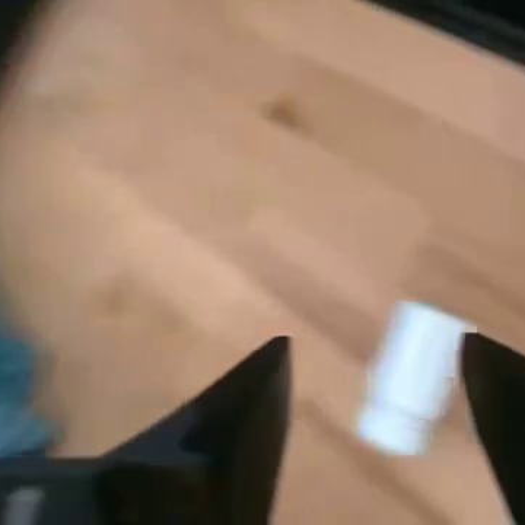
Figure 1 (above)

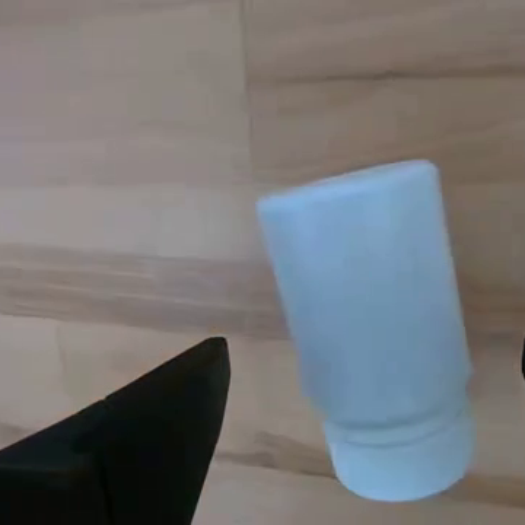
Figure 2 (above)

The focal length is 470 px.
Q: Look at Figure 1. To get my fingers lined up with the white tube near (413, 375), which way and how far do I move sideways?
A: The lateral move that lines the hand up with the white tube near (413, 375) is 3.3 centimetres to the right.
